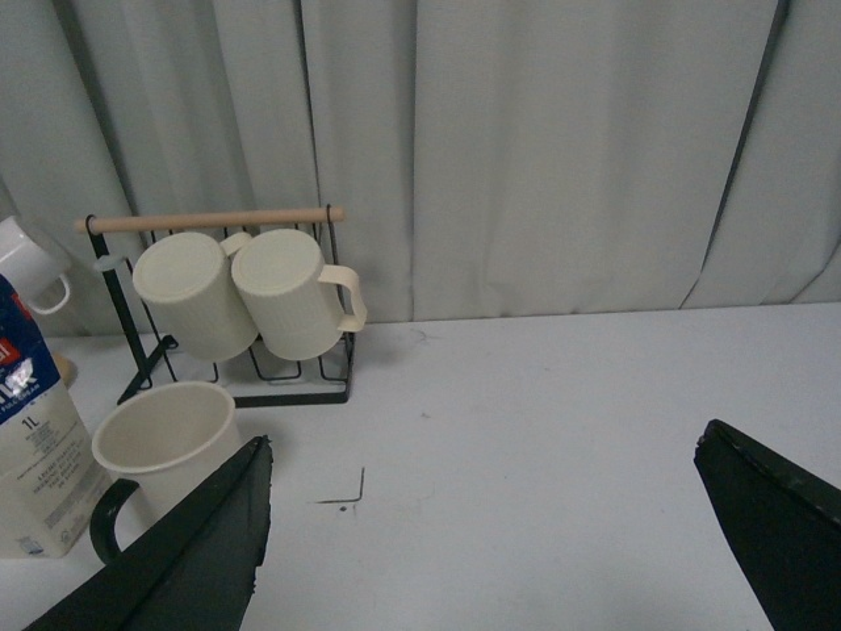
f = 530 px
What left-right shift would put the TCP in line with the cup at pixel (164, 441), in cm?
Left by 21.1 cm.
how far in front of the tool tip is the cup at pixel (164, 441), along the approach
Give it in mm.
231 mm.
